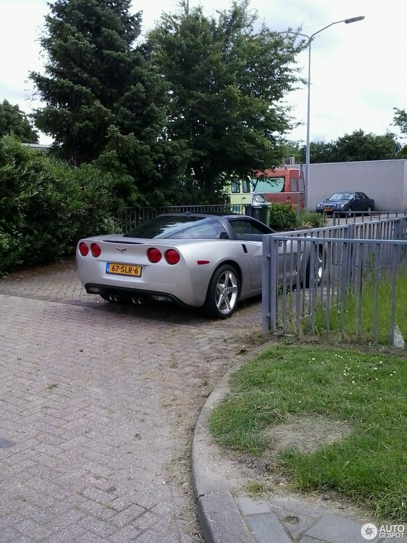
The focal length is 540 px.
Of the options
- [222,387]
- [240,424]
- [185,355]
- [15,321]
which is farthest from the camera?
[15,321]

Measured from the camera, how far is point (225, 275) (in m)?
6.96

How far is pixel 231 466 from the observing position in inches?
126

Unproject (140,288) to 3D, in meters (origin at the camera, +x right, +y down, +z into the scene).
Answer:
(-0.77, 0.20, 6.57)

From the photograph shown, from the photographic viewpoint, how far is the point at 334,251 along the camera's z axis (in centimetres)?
555

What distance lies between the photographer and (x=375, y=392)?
3.93 meters

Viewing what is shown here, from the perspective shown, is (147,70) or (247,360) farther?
(147,70)

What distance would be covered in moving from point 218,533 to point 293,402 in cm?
144

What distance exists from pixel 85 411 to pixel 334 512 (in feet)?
7.11

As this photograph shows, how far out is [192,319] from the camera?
7.02 meters

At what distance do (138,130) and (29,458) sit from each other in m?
11.4

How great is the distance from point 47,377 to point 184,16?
1473cm

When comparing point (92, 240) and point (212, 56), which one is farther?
point (212, 56)

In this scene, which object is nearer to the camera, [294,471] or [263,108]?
[294,471]

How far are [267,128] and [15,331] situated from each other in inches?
497

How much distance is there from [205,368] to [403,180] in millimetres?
37072

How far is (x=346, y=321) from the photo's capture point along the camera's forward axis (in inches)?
209

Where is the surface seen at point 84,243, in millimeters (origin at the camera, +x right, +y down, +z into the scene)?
(-1570, -366, 7156)

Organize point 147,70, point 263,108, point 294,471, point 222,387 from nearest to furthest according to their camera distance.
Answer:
point 294,471 → point 222,387 → point 147,70 → point 263,108

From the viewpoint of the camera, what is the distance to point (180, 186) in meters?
15.4

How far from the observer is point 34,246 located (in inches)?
412

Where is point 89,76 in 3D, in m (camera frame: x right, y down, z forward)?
(-2.82, -4.83, 13.41)

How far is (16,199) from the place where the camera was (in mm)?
9820
